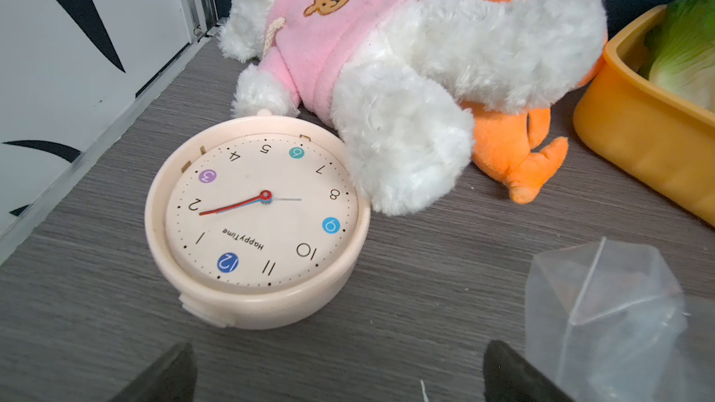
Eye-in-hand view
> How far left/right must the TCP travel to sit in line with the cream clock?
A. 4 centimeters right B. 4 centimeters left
B
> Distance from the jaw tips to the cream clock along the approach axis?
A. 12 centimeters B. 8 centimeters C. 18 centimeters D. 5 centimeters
B
